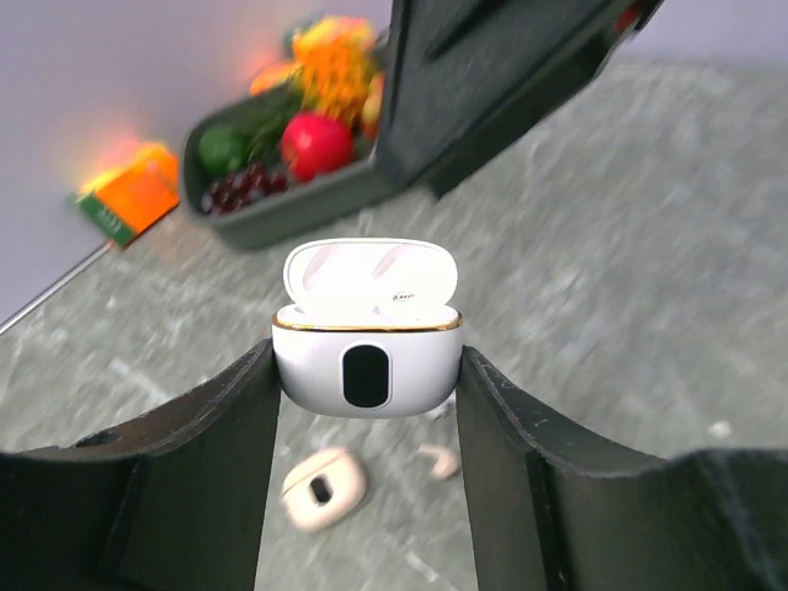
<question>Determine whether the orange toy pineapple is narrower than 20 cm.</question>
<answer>yes</answer>
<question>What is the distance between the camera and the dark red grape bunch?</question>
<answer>50.8 cm</answer>
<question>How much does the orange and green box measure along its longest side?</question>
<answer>12.2 cm</answer>
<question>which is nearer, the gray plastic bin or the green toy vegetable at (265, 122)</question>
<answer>the gray plastic bin</answer>
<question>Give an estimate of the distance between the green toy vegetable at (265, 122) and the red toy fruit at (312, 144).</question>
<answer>11.4 cm</answer>
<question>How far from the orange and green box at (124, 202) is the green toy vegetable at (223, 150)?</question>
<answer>13.4 cm</answer>
